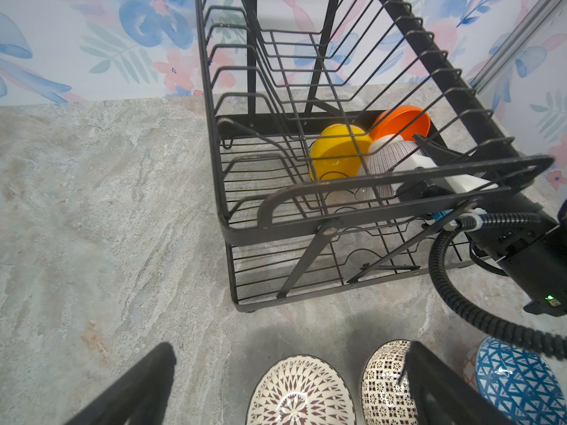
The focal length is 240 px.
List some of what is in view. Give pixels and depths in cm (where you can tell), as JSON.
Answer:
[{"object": "black cable", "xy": [471, 309]}, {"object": "pink-striped bowl", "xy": [386, 158]}, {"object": "orange bowl", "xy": [403, 119]}, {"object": "lattice bowl", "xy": [299, 393], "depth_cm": 28.4}]

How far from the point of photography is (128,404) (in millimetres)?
67

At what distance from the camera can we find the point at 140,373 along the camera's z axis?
0.246 ft

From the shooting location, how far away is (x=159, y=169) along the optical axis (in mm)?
409

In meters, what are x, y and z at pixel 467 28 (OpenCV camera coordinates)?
(0.430, -0.399, 0.550)

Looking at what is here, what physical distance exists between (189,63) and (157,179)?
218mm

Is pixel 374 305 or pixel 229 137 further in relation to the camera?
pixel 229 137

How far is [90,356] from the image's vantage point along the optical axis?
28.4 cm

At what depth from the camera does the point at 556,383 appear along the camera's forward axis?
28.7cm

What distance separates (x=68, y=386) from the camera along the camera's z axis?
0.270 meters

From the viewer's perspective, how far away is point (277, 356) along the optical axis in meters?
0.311

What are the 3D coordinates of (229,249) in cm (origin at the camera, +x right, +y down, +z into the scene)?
(-7.6, 4.9, 34.0)

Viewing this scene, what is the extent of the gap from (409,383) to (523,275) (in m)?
0.196

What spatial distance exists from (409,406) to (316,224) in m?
0.289

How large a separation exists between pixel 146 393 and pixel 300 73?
0.575m

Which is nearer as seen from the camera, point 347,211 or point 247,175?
point 347,211

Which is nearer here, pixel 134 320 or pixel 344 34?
pixel 134 320

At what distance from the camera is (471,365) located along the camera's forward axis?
0.289 m
